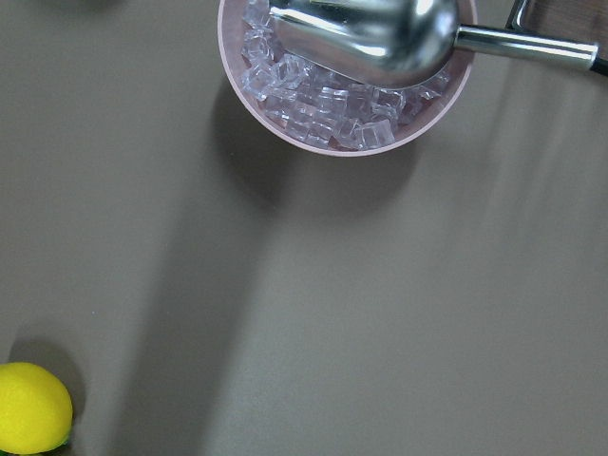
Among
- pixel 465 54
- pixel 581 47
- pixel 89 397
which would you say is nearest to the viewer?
pixel 581 47

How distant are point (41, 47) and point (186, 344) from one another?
0.321 m

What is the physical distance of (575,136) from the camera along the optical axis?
16.75 inches

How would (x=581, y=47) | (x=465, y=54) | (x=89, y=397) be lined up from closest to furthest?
1. (x=581, y=47)
2. (x=465, y=54)
3. (x=89, y=397)

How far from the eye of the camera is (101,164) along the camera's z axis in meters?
0.421

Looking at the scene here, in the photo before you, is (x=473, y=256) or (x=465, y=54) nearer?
(x=465, y=54)

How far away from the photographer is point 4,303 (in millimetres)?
415

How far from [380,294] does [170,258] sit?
0.203m

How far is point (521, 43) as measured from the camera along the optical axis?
30.7 centimetres

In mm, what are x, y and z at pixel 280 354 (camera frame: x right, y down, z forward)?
(-23, 121, 415)

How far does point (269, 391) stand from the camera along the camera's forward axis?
1.357 ft

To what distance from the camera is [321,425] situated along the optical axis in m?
0.413

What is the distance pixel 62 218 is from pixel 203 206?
0.444ft

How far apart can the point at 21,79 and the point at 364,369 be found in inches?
17.01

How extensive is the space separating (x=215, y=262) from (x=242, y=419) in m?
0.149

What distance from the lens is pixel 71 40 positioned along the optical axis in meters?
0.426

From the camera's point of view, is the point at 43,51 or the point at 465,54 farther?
the point at 43,51

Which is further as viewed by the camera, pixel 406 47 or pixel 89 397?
pixel 89 397

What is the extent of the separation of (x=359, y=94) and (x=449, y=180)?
0.419ft

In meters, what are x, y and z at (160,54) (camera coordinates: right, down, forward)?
(-0.141, -0.167, 0.426)

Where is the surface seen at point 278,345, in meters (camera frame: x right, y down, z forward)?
(-0.025, 0.112, 0.416)

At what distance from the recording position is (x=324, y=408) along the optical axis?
413mm

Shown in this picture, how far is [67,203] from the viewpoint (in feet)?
1.376
